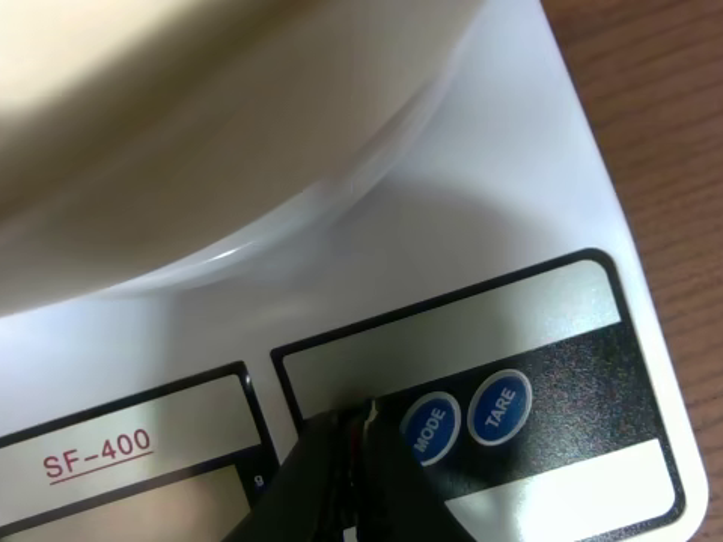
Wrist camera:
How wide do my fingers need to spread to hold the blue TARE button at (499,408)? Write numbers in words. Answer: One centimetre.
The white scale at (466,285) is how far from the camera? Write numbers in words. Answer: Nine centimetres.
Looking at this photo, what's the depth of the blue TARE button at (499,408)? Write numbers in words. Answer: Nine centimetres.
